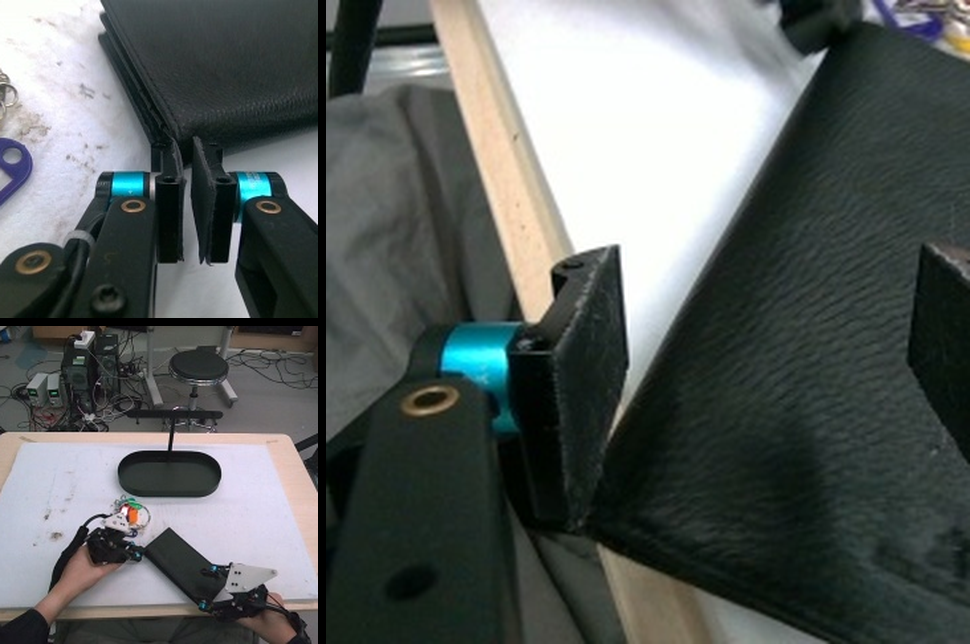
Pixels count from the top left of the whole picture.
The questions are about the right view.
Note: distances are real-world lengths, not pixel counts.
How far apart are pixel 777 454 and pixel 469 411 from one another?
0.077m

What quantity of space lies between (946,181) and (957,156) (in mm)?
13

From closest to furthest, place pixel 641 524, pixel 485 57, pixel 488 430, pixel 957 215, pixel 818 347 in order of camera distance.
pixel 488 430, pixel 641 524, pixel 818 347, pixel 957 215, pixel 485 57

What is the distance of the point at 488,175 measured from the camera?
0.702ft

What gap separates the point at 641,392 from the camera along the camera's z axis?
137mm

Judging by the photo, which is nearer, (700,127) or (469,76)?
(700,127)

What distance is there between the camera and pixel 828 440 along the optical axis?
0.129 metres

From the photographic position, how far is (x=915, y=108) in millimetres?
187

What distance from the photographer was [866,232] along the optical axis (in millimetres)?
160

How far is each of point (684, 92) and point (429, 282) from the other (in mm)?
143

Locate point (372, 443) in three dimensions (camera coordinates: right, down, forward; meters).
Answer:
(-0.030, 0.013, 0.068)

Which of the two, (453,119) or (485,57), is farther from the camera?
(453,119)

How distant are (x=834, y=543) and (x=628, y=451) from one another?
4.7 centimetres

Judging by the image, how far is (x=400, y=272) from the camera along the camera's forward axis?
0.267 meters

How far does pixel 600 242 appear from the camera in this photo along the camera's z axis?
17.3 cm

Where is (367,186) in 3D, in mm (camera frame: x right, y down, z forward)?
(-124, -61, 278)

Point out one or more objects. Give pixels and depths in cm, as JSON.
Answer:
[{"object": "pouch", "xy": [853, 333], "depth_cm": 14.3}]

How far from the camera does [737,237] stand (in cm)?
16.0
